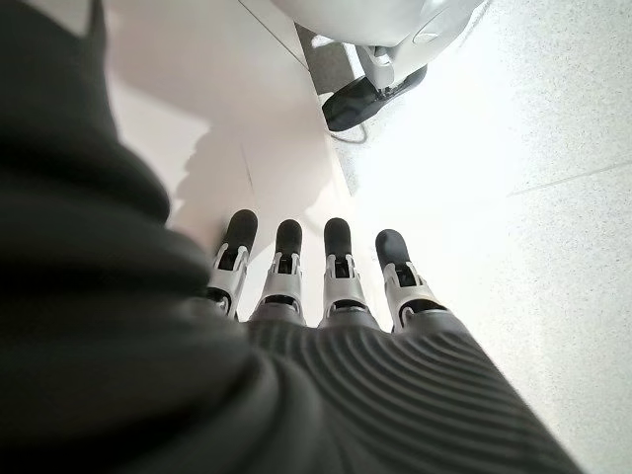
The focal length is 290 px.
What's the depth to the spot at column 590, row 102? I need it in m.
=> ~0.432 m.
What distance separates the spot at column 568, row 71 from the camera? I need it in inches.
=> ~17.0 in.
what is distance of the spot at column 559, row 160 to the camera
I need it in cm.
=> ~46.4 cm.
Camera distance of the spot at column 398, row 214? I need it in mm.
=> ~560 mm.
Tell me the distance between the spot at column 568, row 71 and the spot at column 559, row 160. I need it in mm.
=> ~132 mm.
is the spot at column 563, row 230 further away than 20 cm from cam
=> Yes.
